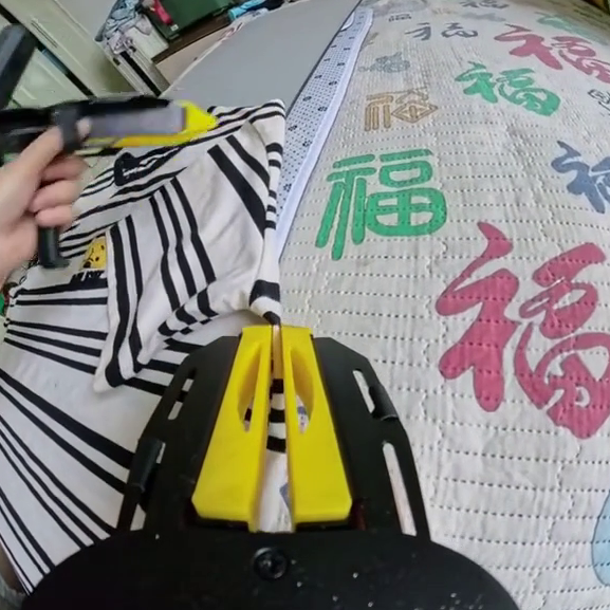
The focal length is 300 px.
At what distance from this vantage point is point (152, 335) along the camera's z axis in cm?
24.3

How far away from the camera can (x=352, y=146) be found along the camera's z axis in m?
0.298

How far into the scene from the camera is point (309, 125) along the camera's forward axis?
1.096 feet

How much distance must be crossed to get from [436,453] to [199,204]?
1.037ft

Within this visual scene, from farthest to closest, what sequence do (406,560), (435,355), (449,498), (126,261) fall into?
1. (126,261)
2. (435,355)
3. (449,498)
4. (406,560)

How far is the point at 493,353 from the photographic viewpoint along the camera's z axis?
16.3cm

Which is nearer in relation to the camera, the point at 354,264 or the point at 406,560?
the point at 406,560

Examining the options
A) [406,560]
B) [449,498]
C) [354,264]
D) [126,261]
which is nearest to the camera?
[406,560]

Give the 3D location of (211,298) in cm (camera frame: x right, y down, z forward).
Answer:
(-7.4, -0.6, 23.1)

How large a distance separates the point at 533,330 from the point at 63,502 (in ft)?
1.433

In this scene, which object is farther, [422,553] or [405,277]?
[405,277]

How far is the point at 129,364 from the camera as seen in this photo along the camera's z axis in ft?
0.767

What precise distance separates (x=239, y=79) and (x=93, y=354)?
57.7 cm

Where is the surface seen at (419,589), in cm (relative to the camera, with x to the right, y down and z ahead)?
(2.2, 5.0, 3.6)

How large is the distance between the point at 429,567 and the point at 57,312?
0.488 metres

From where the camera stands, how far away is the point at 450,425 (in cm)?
15.4

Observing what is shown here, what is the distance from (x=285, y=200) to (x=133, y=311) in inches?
7.38

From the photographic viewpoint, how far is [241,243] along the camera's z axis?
0.841 feet

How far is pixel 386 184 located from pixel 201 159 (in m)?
0.244

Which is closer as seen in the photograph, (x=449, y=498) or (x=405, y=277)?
(x=449, y=498)

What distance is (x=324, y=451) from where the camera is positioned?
0.223 ft

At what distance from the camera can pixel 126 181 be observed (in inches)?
17.53

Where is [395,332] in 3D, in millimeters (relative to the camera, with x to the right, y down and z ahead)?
(60, 17, 192)
